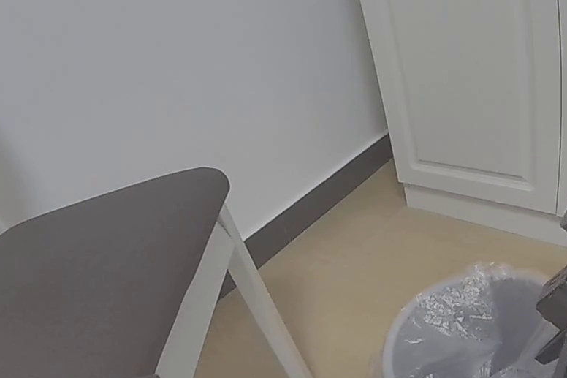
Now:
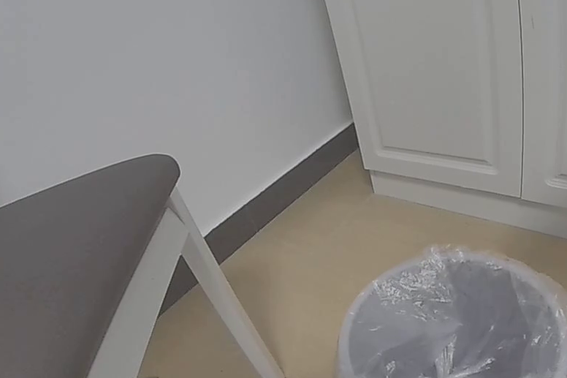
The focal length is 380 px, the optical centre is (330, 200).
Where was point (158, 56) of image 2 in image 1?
[197, 68]
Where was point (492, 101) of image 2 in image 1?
[530, 117]
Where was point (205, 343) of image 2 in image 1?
[238, 351]
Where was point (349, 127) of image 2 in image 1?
[383, 139]
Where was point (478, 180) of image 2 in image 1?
[513, 195]
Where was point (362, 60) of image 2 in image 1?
[399, 74]
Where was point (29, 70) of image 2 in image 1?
[71, 79]
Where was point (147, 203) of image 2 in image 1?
[198, 217]
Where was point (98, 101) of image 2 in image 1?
[138, 111]
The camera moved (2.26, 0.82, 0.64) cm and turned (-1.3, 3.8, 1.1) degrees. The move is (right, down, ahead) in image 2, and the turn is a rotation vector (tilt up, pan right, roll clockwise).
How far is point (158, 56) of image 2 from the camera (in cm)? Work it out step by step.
In image 1: (197, 68)
Lens distortion: too large to triangulate
Depth by eye: about 71.8 cm
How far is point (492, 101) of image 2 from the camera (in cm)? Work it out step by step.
In image 1: (530, 117)
Lens distortion: too large to triangulate
Depth by eye: about 65.6 cm
